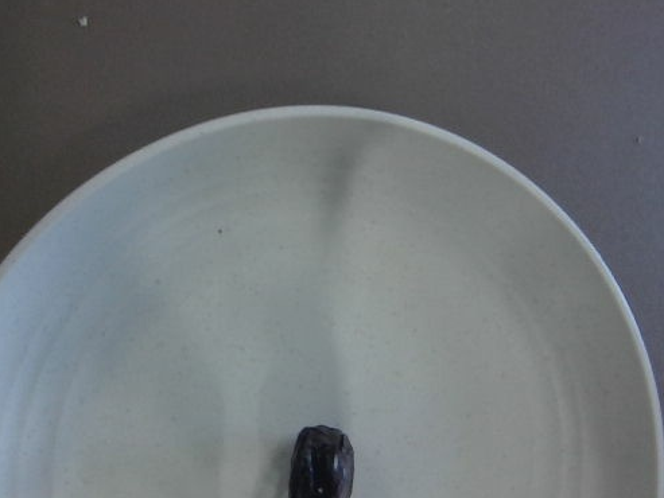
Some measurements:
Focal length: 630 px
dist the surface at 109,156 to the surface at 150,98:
0.9 inches.
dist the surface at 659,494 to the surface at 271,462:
4.9 inches.
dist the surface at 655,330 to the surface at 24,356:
8.6 inches.
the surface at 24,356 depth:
6.8 inches.
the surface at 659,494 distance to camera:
8.3 inches.
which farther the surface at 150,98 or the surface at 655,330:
The surface at 655,330.
